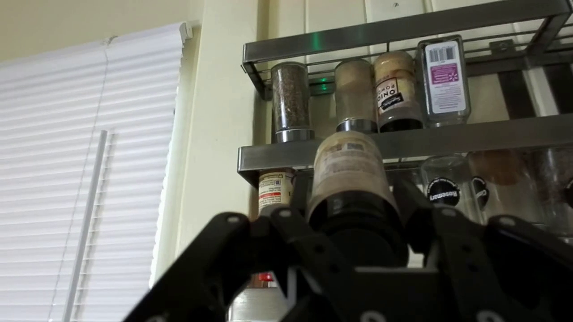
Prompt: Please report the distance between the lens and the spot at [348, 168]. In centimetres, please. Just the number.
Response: 15.7

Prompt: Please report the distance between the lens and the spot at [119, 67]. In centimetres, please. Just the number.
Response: 62.5

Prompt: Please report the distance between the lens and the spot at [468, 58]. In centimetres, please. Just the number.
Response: 36.9

